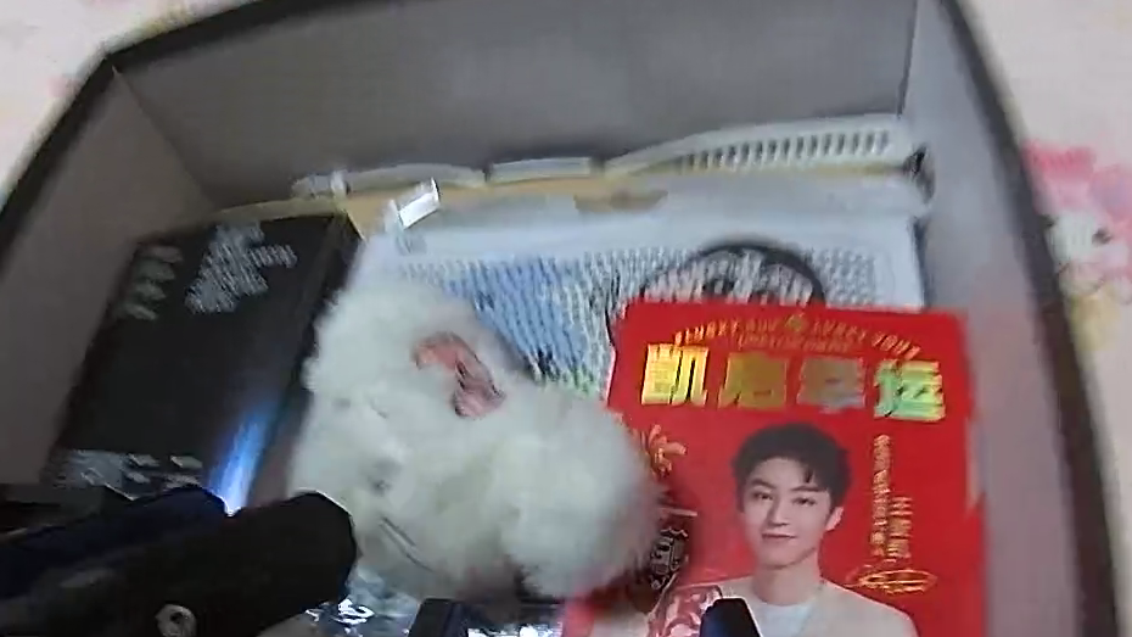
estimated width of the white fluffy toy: 2.2 inches.
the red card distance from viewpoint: 6.4 inches.
